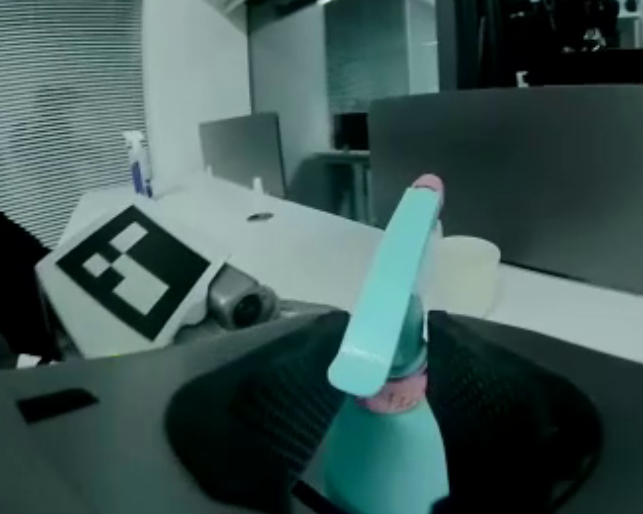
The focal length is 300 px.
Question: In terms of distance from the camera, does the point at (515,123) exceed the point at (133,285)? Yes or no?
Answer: Yes

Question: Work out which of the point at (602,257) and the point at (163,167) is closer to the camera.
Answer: It looks like the point at (602,257) is nearer.

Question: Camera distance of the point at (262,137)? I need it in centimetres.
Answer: It's roughly 81.7 centimeters from the lens.

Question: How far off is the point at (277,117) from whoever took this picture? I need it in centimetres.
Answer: The camera is 72.8 centimeters from the point at (277,117).

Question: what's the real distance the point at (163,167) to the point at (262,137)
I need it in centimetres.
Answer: Best guess: 98.3 centimeters.

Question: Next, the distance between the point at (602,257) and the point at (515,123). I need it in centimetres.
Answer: I'd say 20.0 centimeters.

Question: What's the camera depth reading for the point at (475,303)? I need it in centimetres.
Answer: Depth: 28.2 centimeters.

